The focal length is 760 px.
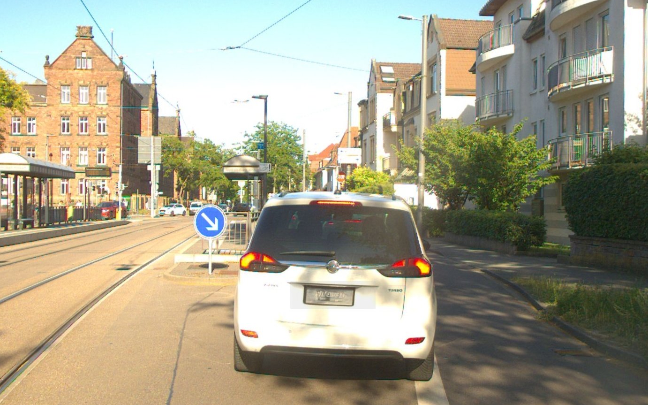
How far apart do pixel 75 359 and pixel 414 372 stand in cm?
335

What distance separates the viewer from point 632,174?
54.0 ft

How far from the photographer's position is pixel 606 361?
8.05m

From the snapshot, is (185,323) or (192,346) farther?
(185,323)

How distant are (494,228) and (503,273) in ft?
26.8

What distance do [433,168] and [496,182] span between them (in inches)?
245

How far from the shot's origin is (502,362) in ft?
25.5

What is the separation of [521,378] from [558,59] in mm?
25747

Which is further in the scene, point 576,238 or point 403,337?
point 576,238

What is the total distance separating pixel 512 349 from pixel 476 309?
3.22m

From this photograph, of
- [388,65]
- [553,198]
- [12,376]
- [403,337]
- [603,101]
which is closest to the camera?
[403,337]

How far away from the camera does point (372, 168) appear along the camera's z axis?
69348 millimetres

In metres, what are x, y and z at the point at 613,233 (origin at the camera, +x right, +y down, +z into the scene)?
(6.60, 0.66, 17.51)

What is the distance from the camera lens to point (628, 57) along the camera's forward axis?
25.3 m

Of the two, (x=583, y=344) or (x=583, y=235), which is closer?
(x=583, y=344)

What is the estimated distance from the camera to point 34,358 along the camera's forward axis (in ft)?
24.6

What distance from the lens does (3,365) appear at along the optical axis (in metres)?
7.14

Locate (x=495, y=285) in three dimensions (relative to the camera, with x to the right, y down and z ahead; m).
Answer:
(3.47, 1.59, 15.44)

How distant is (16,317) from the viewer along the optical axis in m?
10.1

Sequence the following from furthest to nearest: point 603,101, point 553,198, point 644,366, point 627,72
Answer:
point 553,198, point 603,101, point 627,72, point 644,366

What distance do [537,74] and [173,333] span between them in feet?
93.8

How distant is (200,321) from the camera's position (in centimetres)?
988

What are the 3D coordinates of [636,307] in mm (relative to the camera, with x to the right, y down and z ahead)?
(3707, 1184, 9119)
